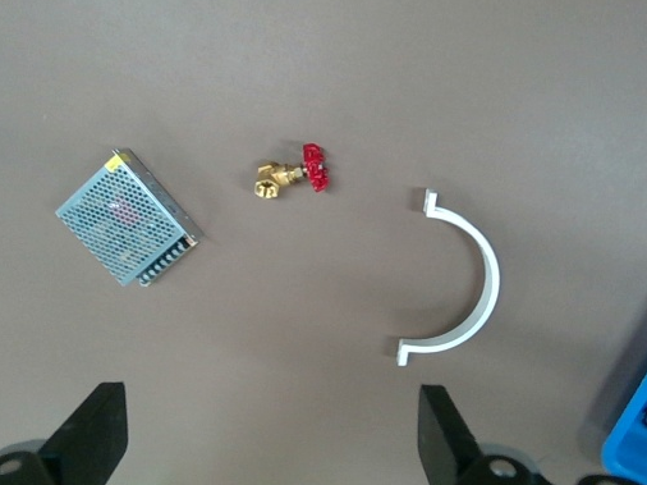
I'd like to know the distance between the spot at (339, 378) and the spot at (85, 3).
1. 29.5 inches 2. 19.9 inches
2. 19.9 inches
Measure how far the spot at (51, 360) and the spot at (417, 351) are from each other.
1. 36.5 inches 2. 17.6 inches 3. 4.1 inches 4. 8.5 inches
2. 17.6 inches
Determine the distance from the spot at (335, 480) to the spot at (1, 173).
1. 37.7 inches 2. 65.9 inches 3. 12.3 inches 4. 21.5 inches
4. 21.5 inches
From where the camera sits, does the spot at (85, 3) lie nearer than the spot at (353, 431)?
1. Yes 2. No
1. Yes
